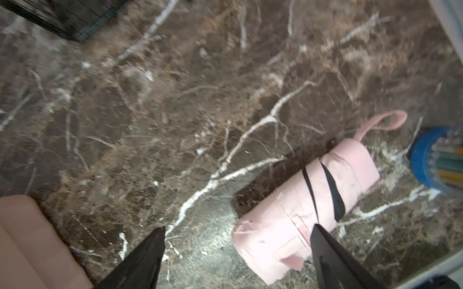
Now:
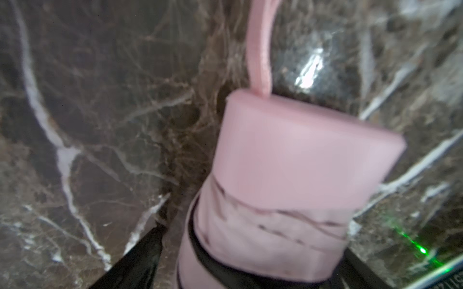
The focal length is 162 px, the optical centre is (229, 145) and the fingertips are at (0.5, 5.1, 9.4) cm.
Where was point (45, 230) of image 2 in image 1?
[219, 135]
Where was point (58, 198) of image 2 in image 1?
[245, 127]
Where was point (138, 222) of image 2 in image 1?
[261, 161]
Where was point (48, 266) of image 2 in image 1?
[187, 152]
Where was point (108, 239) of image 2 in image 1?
[237, 159]
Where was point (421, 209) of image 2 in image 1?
[371, 239]
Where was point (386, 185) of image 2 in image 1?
[362, 212]
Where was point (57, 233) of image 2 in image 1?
[221, 140]
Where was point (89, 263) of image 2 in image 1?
[209, 165]
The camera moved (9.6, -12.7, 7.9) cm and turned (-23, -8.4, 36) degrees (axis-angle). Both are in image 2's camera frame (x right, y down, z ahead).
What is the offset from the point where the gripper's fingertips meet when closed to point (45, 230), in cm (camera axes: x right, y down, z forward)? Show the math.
Same point in image 1: (219, 135)
Lens distortion: small
With the camera's turn undone = (219, 135) rotated by (23, 8.4, -36) degrees = (216, 70)
Parallax in x = 216 − 45 = 171 px
Pixels from centre = 216 − 229 = -13 px
Depth = (focal length × move right − pixels from centre × move ahead) / parallax = (162 × 9.6 − (-13) × 7.9) / 171 = (1555.2 − (-102.7)) / 171 = 1657.9 / 171 = 9.7 cm
Right of the camera ≈ -11.1 cm
Down from the camera ≈ 4.8 cm
From the fingertips = (right, down, depth) − fingertips = (-11.1, 4.8, 9.7) − (0.5, 5.1, 9.4) = (-11.6, -0.3, 0.3) cm
Between the fingers? no
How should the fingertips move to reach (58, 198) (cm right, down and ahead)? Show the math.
Same point in image 1: (245, 127)
Lens distortion: small
With the camera's turn undone = (245, 127) rotated by (23, 8.4, -36) degrees = (234, 42)
Parallax in x = 234 − 58 = 176 px
Pixels from centre = 234 − 229 = 5 px
Depth = (focal length × move right − pixels from centre × move ahead) / parallax = (162 × 9.6 − 5 × 7.9) / 176 = (1555.2 − 39.5) / 176 = 1515.7 / 176 = 8.6 cm
Right of the camera = (x − centre x) × depth / focal length = (58 − 229) × 8.6 / 162 = -9.1 cm
Down from the camera = (y − centre y) × depth / focal length = (198 − 145) × 8.6 / 162 = 2.8 cm
From the fingertips = (right, down, depth) − fingertips = (-9.1, 2.8, 8.6) − (0.5, 5.1, 9.4) = (-9.6, -2.3, -0.8) cm
Between the fingers? no
